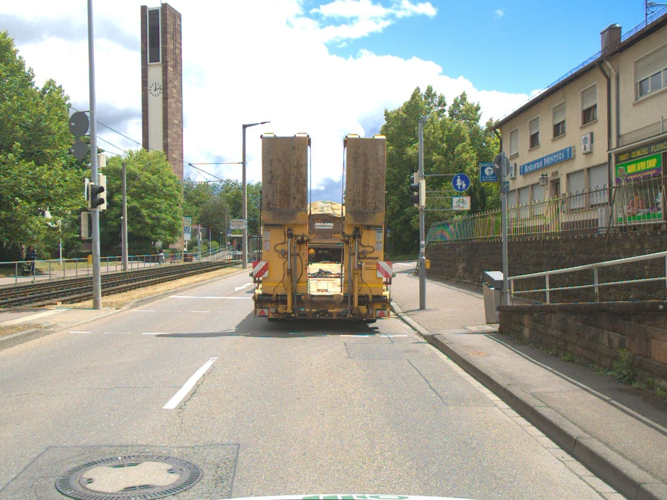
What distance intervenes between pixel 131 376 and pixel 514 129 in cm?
3127

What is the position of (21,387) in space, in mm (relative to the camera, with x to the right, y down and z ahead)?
(-3449, 1450, 7382)

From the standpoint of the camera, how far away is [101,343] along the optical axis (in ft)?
34.9

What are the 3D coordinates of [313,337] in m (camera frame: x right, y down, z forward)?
(-0.35, 1.45, 11.70)

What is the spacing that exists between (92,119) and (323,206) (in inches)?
363

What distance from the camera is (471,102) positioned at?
6014 cm

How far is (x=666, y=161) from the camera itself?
20771mm

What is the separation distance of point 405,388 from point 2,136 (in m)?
38.0

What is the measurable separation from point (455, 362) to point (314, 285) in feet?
13.8

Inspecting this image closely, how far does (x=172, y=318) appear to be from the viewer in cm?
1456

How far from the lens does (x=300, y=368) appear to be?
337 inches

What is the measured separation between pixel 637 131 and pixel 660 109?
1.61 m

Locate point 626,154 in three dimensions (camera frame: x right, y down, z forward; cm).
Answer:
(998, -311, 2313)

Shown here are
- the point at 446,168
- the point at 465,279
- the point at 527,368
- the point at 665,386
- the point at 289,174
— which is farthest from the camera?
the point at 446,168

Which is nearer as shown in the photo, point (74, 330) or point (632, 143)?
point (74, 330)

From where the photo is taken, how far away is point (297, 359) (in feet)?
30.2

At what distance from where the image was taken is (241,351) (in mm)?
10035

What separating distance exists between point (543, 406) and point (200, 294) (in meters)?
16.7

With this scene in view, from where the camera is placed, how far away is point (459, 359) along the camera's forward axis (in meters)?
9.31

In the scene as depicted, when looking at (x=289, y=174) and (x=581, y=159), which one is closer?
(x=289, y=174)

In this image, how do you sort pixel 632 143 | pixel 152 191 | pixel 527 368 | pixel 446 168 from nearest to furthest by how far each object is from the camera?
1. pixel 527 368
2. pixel 632 143
3. pixel 446 168
4. pixel 152 191

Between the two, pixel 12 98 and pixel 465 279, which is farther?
pixel 12 98

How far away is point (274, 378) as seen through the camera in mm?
7927
